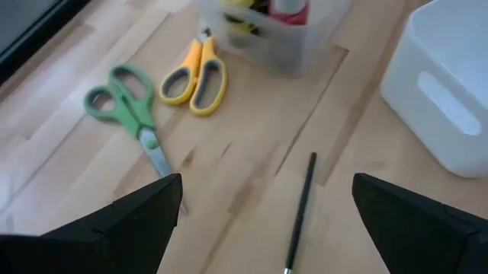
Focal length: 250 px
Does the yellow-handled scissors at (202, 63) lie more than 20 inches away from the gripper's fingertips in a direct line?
no
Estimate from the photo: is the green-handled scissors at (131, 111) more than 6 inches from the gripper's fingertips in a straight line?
yes
